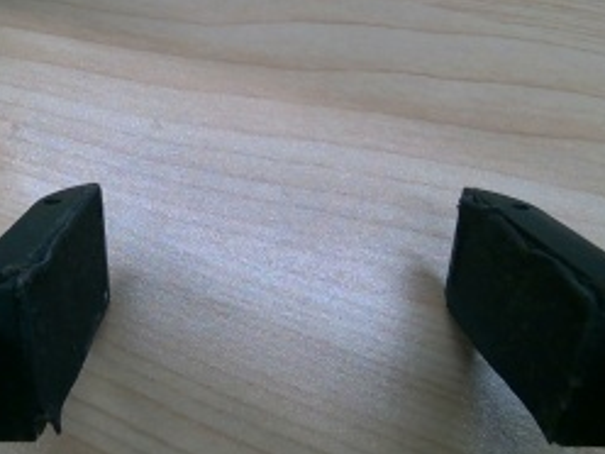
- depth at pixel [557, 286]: 71 mm
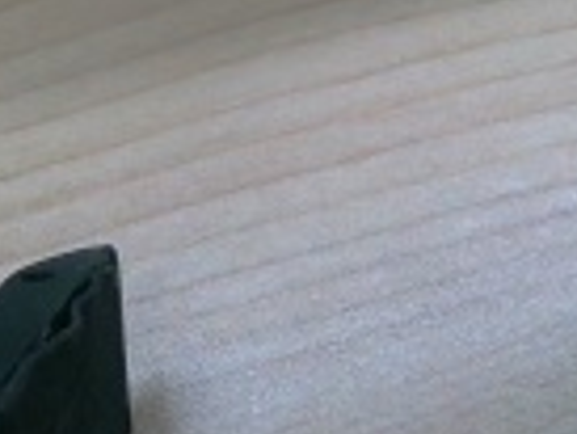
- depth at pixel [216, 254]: 119 mm
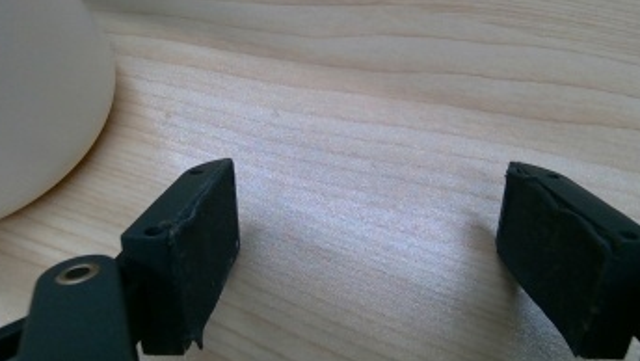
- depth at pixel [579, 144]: 117 mm
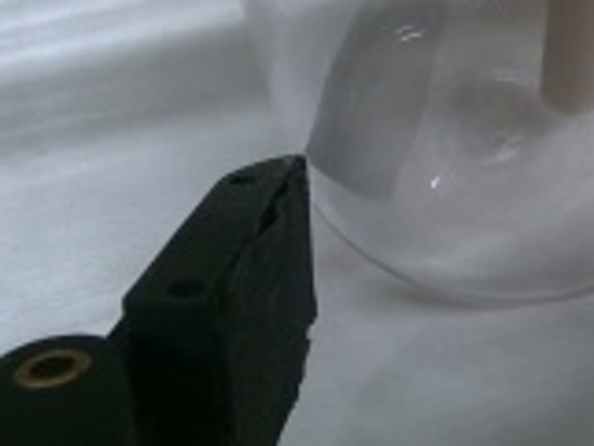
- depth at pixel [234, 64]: 151 mm
